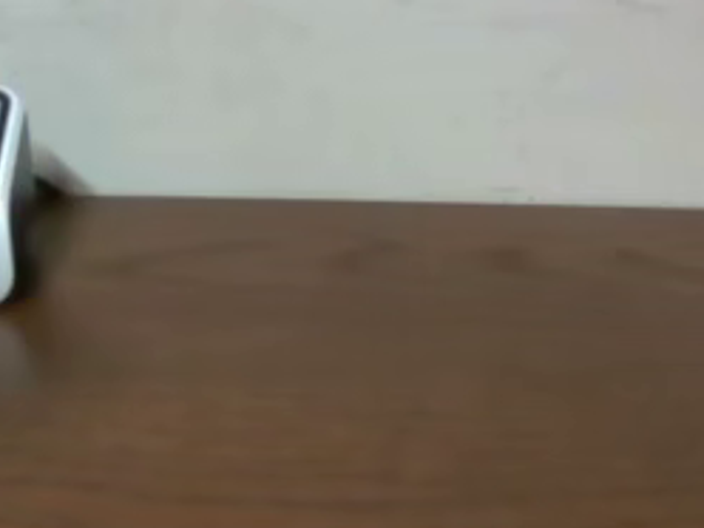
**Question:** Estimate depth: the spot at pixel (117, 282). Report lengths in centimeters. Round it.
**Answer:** 50

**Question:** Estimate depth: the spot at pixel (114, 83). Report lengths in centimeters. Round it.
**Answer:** 58

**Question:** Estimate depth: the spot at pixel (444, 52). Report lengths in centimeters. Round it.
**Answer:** 57

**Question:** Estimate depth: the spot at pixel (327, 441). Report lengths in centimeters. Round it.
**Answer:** 39

